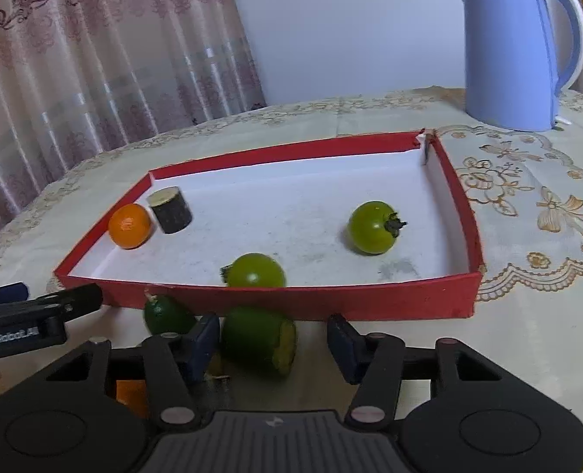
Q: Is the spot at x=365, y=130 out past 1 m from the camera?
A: No
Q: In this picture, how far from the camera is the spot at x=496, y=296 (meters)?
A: 0.165 m
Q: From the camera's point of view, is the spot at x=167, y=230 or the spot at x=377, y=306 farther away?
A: The spot at x=167, y=230
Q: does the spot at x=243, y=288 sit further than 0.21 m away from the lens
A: No
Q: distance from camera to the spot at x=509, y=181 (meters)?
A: 0.252 m
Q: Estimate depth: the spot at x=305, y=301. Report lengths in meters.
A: 0.167 m
